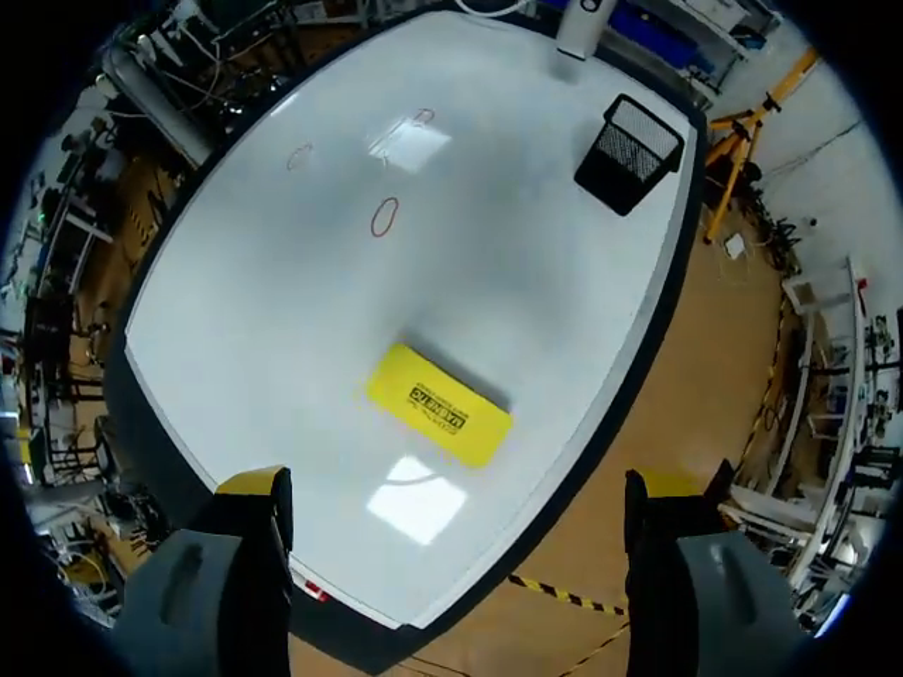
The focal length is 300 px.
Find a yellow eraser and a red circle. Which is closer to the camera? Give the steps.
Yellow eraser: pixel (409, 387), depth ≈ 21.6 cm
Red circle: pixel (387, 200), depth ≈ 26.1 cm
Depths: 21.6 < 26.1
Answer: yellow eraser
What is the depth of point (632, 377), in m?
0.25
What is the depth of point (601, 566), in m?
0.96
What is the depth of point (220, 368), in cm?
23.9
